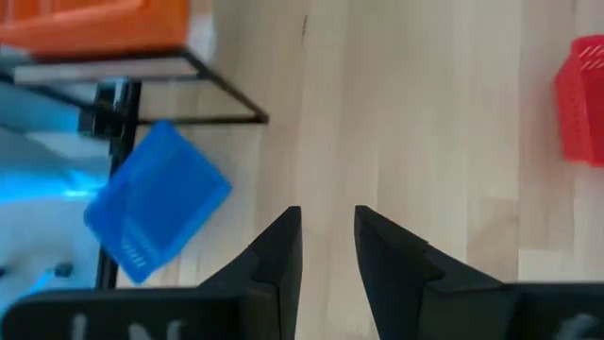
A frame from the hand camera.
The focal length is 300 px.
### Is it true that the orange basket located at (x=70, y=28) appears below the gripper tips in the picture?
no

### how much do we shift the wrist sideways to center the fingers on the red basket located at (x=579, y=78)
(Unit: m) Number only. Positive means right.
0.238

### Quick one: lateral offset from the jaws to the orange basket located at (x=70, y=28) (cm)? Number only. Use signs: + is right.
-16.7

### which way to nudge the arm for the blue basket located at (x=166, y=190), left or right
left

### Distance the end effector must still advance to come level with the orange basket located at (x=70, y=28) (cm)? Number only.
12.6

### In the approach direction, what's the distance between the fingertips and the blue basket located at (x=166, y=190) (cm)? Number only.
21.7

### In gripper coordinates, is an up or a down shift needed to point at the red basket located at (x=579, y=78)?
up

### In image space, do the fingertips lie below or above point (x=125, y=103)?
below

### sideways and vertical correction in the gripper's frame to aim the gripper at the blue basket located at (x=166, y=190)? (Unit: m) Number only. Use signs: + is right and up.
[-0.165, -0.089]

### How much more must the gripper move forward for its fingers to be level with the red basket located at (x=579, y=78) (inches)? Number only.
7.2

